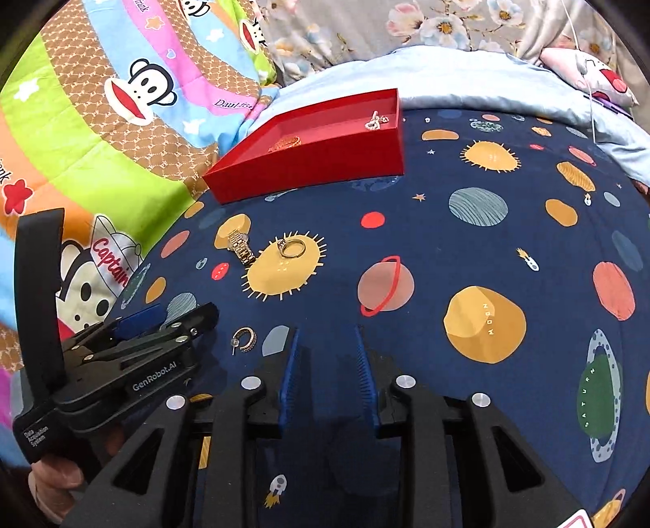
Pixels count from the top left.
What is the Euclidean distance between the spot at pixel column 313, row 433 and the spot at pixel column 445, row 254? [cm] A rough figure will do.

~13 centimeters

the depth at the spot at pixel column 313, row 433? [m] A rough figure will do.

~0.11 meters

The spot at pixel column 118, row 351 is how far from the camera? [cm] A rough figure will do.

~9 centimeters

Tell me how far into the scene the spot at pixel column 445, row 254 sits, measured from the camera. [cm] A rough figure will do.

~15 centimeters

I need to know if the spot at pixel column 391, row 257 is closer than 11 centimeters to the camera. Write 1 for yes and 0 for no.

0

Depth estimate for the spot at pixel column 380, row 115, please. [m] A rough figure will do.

~0.37 meters

